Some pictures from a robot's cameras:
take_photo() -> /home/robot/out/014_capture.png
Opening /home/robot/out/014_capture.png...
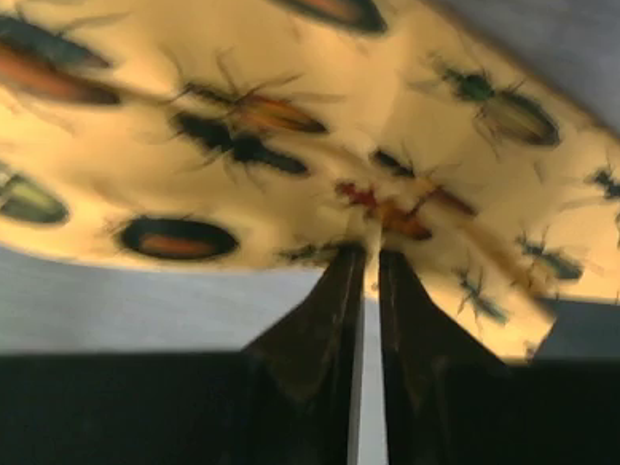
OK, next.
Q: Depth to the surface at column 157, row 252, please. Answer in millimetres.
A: 134 mm
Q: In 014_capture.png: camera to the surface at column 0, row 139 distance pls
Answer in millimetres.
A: 112 mm
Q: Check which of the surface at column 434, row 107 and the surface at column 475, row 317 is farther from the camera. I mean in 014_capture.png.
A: The surface at column 475, row 317
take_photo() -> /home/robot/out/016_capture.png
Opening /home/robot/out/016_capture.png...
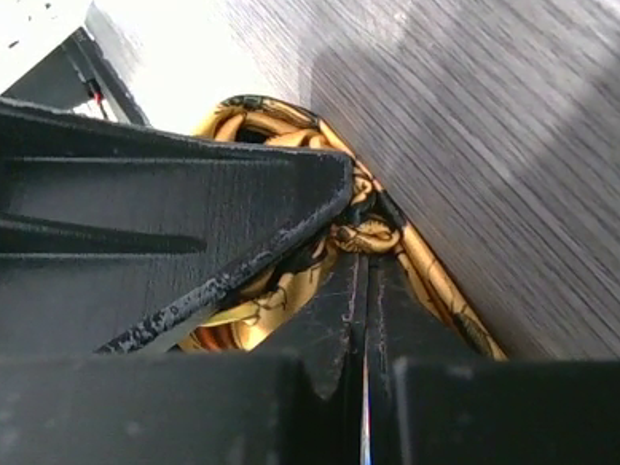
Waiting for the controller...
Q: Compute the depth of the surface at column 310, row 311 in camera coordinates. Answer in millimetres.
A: 102 mm
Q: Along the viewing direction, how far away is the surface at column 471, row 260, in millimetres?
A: 119 mm
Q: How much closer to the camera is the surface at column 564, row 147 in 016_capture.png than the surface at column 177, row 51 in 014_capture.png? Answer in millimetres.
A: 23 mm
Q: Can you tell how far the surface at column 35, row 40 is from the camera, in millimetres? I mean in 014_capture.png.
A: 99 mm
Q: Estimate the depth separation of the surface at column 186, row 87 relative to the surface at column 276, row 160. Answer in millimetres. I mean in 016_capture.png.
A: 133 mm
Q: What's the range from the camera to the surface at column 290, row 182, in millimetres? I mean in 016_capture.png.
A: 136 mm
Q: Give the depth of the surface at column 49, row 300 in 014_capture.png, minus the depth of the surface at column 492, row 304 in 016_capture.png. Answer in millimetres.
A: 80 mm
